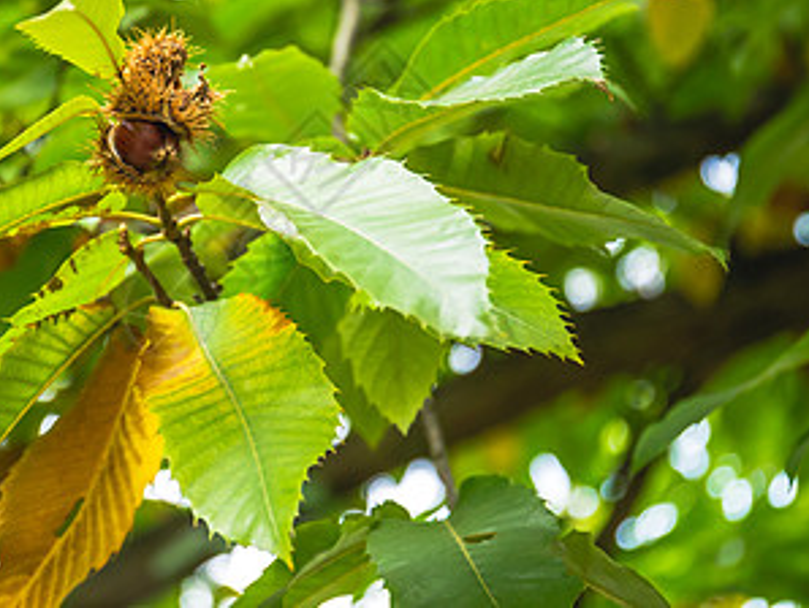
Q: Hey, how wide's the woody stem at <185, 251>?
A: 4 mm
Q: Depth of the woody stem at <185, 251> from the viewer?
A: 648 mm
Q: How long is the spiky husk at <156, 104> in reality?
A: 54 mm
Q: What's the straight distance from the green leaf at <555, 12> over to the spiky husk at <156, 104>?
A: 138 mm
